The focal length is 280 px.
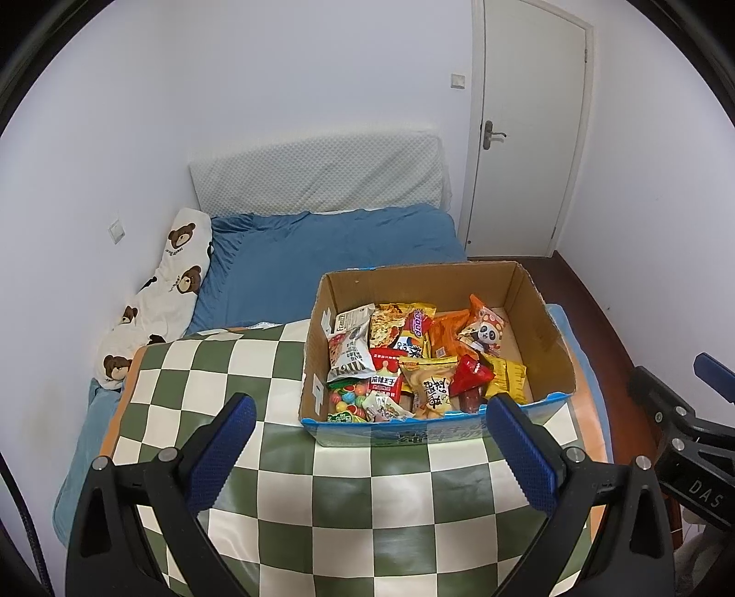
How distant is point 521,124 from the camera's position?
3.927 ft

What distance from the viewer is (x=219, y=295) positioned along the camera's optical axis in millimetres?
1045

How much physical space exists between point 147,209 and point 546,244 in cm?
256.7

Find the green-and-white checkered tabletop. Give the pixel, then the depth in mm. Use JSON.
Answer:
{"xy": [349, 501], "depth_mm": 290}

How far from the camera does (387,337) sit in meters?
0.414

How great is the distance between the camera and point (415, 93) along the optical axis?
111.9 centimetres

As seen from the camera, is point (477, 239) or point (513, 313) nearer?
point (513, 313)

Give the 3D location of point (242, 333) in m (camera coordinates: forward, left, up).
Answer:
(0.475, 0.227, -0.041)

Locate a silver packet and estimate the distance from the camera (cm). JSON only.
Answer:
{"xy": [352, 349], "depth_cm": 35.7}

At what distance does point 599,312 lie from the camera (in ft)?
4.714

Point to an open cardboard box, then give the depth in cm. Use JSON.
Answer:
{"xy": [542, 317], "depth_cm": 34.4}

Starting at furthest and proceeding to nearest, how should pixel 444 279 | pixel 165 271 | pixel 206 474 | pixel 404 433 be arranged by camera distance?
pixel 165 271 → pixel 444 279 → pixel 404 433 → pixel 206 474

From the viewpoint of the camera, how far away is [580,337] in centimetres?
137.8

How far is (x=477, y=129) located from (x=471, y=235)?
73.5cm

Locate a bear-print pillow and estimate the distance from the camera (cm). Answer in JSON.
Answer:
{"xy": [161, 294], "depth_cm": 93.8}

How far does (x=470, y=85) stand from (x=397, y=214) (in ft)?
2.823

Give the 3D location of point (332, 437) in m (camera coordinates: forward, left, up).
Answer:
(0.306, 0.042, -0.148)

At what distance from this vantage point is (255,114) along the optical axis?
1122 mm

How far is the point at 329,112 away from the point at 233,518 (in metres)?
1.577

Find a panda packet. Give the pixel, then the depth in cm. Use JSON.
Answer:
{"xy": [485, 329], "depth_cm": 38.6}

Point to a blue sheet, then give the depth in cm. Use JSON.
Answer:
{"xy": [322, 257], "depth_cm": 118.5}

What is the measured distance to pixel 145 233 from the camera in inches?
37.81

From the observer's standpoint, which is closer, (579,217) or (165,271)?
(165,271)
